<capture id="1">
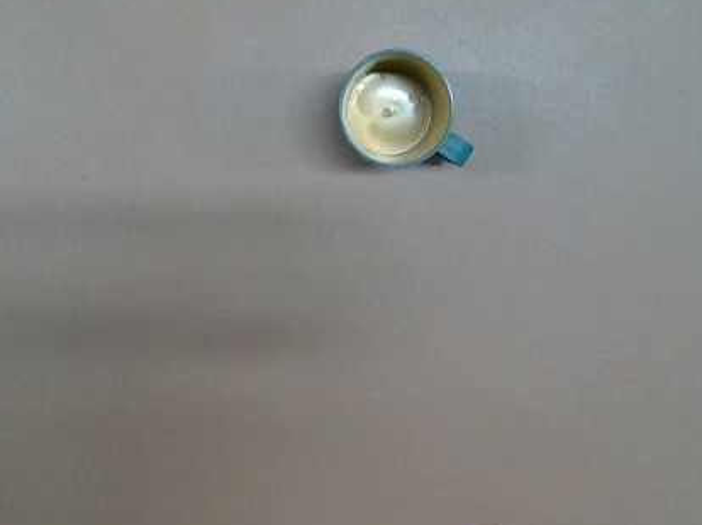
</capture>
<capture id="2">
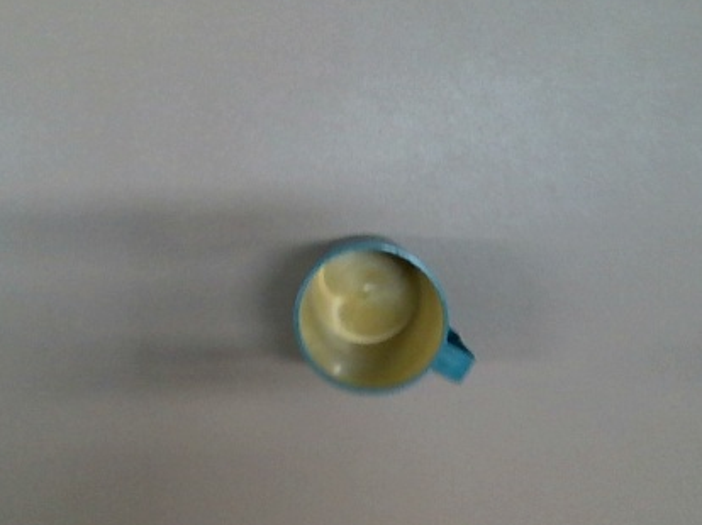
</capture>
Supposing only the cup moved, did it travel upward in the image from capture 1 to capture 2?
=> No.
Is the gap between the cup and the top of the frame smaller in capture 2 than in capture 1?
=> No.
